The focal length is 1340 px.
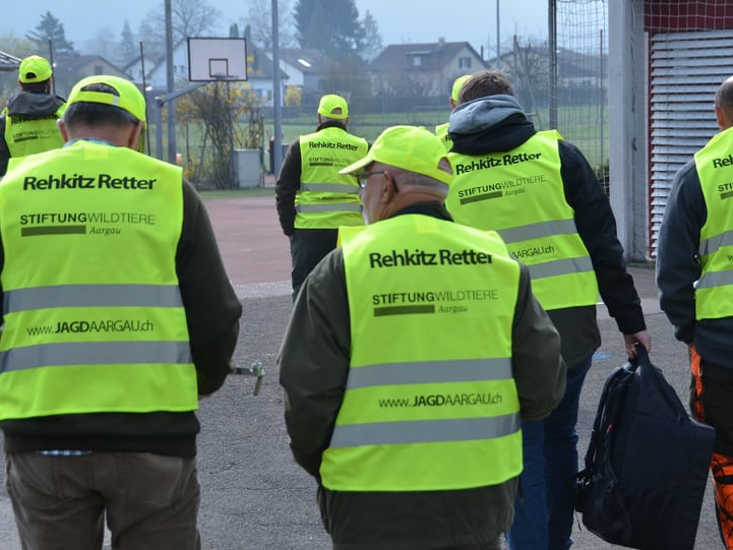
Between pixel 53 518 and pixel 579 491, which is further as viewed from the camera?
pixel 579 491

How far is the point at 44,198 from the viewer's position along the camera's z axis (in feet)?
11.4

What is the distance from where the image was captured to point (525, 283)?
3.48m

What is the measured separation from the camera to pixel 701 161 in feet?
16.5

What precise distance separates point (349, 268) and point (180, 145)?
4941 cm

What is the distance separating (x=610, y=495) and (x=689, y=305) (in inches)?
31.4

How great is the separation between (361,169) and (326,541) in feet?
8.51

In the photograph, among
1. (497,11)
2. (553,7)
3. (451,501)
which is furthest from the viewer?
(497,11)

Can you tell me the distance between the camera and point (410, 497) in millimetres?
3319

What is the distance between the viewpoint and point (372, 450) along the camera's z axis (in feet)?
10.9

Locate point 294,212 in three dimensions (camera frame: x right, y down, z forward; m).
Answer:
(-0.56, -0.48, 10.39)

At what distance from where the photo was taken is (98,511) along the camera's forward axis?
11.6ft

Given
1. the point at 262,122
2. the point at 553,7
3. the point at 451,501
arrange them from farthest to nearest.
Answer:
the point at 262,122, the point at 553,7, the point at 451,501

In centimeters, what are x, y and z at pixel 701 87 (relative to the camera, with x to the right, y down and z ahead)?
(379, -211, 1508)

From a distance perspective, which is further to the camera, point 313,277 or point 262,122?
point 262,122

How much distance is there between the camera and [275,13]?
4114 centimetres

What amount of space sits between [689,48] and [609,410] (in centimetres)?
1100

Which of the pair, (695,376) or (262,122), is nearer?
(695,376)

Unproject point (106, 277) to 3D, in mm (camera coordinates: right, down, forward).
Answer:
(-665, 5, 3448)

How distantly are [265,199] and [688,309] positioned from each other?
2949 centimetres

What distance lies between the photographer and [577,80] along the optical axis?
17.6 m

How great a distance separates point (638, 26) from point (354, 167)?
12.6 metres

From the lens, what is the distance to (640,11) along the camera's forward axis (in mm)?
15493
